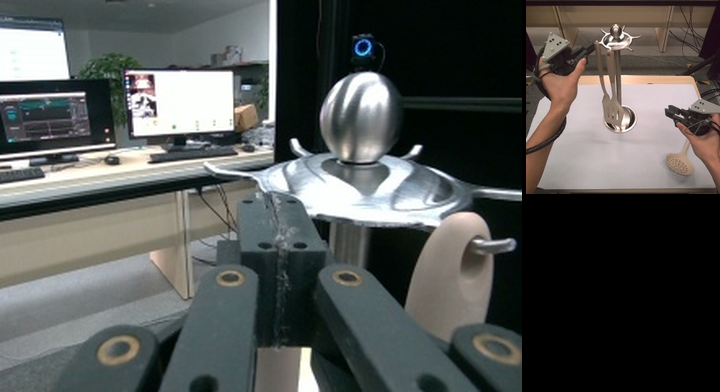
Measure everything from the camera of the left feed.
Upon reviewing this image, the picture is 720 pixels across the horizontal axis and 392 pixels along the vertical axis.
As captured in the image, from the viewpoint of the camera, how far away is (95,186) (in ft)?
3.378

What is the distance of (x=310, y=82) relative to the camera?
54.66 inches

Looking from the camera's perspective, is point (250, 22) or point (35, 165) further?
point (250, 22)

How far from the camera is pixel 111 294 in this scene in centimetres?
187.8

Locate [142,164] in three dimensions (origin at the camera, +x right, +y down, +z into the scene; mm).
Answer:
(-547, -147, 1602)

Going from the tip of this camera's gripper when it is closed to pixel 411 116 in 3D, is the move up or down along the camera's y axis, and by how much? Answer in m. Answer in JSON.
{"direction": "up", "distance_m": 0.281}

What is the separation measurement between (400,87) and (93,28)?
4682mm

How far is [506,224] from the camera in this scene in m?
1.078

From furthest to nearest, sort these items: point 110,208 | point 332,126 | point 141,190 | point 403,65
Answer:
1. point 110,208
2. point 403,65
3. point 141,190
4. point 332,126

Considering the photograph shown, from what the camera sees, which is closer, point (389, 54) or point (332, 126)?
point (332, 126)

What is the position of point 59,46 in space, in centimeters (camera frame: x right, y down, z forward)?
(-240.4, -178.3, 404.9)

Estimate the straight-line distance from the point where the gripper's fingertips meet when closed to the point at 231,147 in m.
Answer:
1.843

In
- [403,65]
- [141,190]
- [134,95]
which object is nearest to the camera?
[141,190]

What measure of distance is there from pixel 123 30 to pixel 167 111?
3.845m

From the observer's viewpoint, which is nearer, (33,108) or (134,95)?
(33,108)

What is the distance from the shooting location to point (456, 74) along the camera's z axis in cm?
112.6

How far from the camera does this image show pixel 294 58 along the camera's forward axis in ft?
4.412

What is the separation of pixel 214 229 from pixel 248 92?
3.819m

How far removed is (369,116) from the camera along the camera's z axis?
0.141 meters

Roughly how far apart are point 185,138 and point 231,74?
42.9cm

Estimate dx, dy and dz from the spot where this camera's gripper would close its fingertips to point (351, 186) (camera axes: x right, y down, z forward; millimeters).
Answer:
(30, -11, 14)

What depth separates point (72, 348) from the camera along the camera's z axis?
4.849ft

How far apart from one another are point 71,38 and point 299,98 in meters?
4.370

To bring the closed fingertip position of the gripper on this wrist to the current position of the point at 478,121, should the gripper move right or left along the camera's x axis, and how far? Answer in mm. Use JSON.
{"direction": "right", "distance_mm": 646}

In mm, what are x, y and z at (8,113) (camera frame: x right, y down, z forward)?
(-1113, -364, 1482)

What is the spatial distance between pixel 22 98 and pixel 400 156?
1592 millimetres

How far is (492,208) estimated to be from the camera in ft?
3.617
